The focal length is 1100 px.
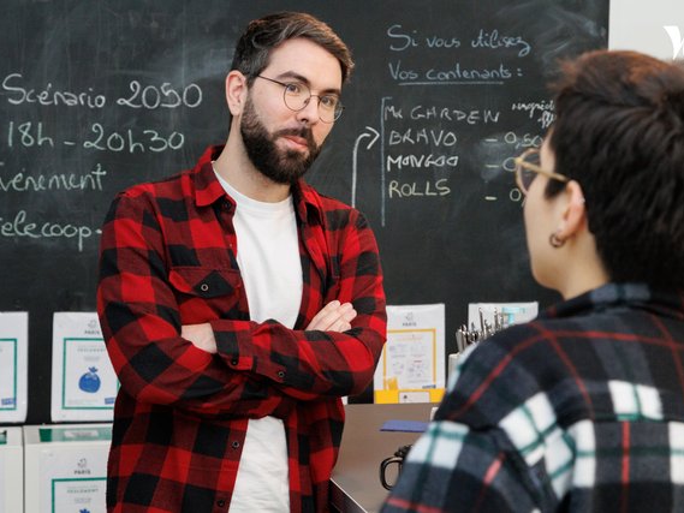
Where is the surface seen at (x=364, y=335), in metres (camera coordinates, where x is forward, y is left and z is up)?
(2.29, -0.05, -0.17)

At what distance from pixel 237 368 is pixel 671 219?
1.20 metres

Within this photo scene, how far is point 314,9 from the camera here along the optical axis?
3.44 meters

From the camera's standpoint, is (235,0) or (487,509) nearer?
(487,509)

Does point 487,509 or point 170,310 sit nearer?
point 487,509

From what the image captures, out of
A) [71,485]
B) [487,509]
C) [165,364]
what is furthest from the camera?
[71,485]

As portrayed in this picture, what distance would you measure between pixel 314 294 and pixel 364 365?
7.4 inches

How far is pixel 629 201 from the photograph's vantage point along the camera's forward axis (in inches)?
42.0

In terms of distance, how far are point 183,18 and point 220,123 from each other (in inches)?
13.2

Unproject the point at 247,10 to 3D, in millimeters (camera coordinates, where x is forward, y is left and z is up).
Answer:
(3391, 292, 759)

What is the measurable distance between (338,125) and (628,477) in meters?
2.56

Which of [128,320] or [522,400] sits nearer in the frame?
[522,400]

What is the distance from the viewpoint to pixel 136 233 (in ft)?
7.23

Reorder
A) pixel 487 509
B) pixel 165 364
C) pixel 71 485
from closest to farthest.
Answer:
pixel 487 509
pixel 165 364
pixel 71 485

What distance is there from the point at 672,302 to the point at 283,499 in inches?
47.5

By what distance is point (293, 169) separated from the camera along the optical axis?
7.61 ft

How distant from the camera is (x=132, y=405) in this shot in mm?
2212

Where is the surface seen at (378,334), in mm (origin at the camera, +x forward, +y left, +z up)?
(2340, -77, -166)

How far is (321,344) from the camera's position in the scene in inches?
86.9

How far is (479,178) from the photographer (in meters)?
3.62

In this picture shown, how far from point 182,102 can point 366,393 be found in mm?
1090

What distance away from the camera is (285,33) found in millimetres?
2389

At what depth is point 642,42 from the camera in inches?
146
